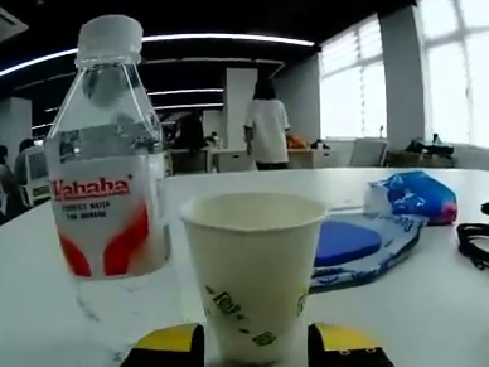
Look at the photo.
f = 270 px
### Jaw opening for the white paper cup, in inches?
2.1 inches.

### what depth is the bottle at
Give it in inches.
3.3 inches.

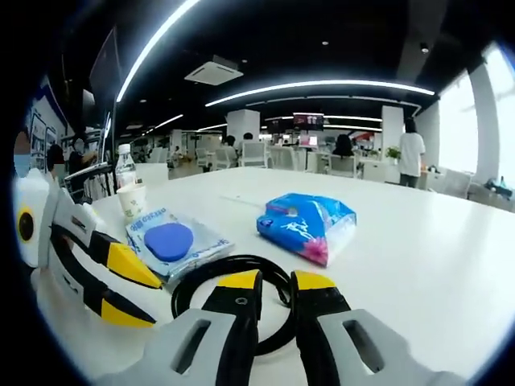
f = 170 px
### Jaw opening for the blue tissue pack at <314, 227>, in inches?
3.4 inches.

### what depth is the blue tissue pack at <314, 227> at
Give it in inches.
8.7 inches.

